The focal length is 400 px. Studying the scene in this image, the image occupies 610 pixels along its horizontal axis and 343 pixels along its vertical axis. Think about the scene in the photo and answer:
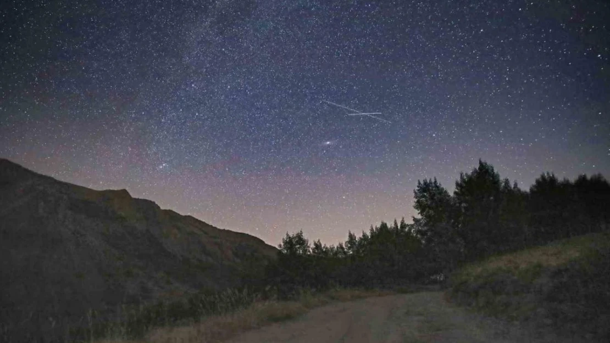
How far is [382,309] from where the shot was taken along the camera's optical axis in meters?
14.9

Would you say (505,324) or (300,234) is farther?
(300,234)

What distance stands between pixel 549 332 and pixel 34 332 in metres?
41.7

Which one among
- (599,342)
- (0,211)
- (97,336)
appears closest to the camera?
(599,342)

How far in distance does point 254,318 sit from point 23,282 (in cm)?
5773

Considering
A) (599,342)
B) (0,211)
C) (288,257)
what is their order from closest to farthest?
(599,342), (288,257), (0,211)

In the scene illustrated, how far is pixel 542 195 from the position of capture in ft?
208

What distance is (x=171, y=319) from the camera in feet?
42.2

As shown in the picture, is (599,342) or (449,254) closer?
(599,342)

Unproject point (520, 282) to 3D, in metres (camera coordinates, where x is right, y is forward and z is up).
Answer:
(6.10, 11.34, -3.15)

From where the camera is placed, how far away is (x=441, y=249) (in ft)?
162

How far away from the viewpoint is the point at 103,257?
68875mm

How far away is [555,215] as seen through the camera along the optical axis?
192 ft

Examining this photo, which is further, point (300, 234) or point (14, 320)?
point (14, 320)

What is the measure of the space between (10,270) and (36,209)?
16.7 m

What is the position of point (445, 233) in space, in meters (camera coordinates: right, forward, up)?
(17.33, 49.22, -7.64)

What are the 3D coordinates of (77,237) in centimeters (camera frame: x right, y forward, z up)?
(-3970, 6994, -1152)

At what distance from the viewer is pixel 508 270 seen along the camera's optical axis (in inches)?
560

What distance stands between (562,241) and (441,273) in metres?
27.7

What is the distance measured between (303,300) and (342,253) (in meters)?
58.8

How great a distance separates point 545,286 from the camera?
9.71m

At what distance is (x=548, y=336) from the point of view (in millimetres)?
7094

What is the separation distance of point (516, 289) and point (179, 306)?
18.3m
